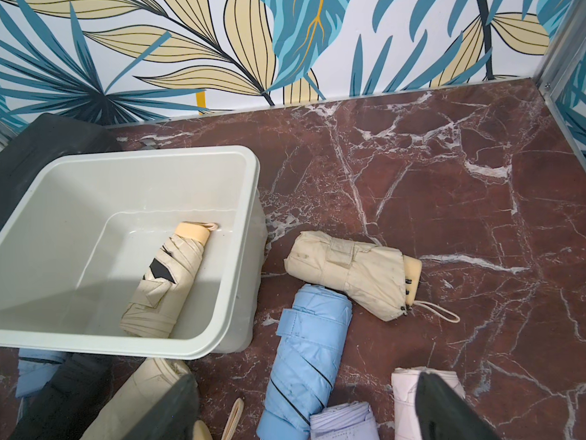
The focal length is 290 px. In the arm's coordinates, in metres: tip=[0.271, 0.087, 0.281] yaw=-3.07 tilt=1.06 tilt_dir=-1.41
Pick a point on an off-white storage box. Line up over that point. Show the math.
Off-white storage box: at (82, 346)
Going straight down, the gripper lands at: (342, 417)
Error right in the image ≈ -0.215 m
Error up in the image ≈ 0.042 m
Image right, in the arm's axes = (cos(yaw), sin(yaw)) = (cos(-3.07), sin(-3.07)) = (-0.997, -0.072)
Image up, in the arm's axes = (-sin(yaw), cos(yaw)) = (0.072, -0.997)
Move = error right * image right + error up * image up = -0.215 * (-0.997, -0.072) + 0.042 * (0.072, -0.997) = (0.217, -0.026) m
New position = tip + move = (0.271, 0.087) + (0.217, -0.026) = (0.488, 0.061) m
Length of the move = sqrt(0.217^2 + (-0.026)^2) = 0.219 m
Lined up before the move (within 0.02 m)? 0.219 >= 0.02, so no
